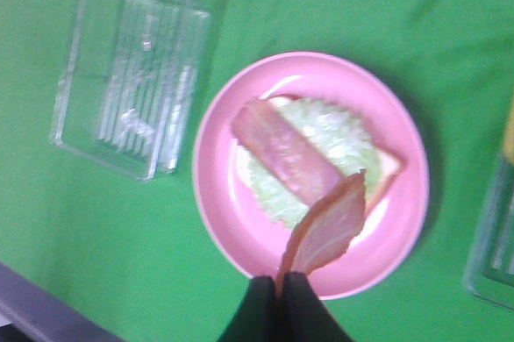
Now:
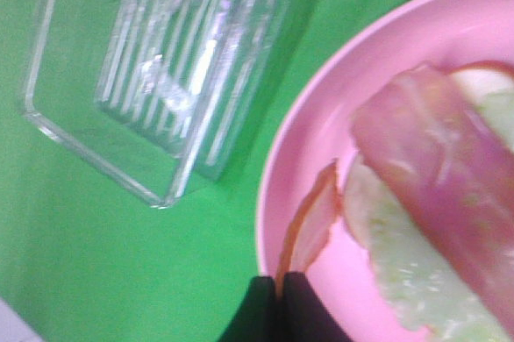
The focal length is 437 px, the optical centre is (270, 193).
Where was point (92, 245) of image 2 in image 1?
[99, 231]
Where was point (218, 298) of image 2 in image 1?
[180, 243]
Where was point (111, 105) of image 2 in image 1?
[106, 141]
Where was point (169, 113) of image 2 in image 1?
[141, 139]
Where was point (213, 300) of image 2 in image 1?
[177, 245]
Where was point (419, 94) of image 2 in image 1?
[256, 109]
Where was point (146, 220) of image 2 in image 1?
[132, 206]
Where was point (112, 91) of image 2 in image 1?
[106, 132]
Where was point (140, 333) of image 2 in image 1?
[135, 280]
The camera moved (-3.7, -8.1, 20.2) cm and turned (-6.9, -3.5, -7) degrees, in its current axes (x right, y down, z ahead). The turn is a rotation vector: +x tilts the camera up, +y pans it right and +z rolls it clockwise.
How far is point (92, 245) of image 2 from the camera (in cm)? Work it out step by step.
In image 1: (99, 231)
Lens distortion: small
Corrected for the turn = (99, 231) rotated by (6.9, 3.5, 7) degrees = (129, 159)
Disparity in y = 159 - 245 = -86 px
Pixels from centre = 159 - 193 = -34 px
Depth = (focal length * move down - pixels from centre * move ahead) / disparity = (437 * (-8.1) - (-34) * 20.2) / (-86) = (-3539.7 - (-686.8)) / (-86) = -2852.9 / (-86) = 33.2 cm
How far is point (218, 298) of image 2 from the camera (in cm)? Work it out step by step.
In image 1: (180, 243)
Lens distortion: small
Corrected for the turn = (180, 243) rotated by (6.9, 3.5, 7) degrees = (206, 180)
Disparity in y = 180 - 298 = -118 px
Pixels from centre = 180 - 193 = -13 px
Depth = (focal length * move down - pixels from centre * move ahead) / disparity = (437 * (-8.1) - (-13) * 20.2) / (-118) = (-3539.7 - (-262.6)) / (-118) = -3277.1 / (-118) = 27.8 cm
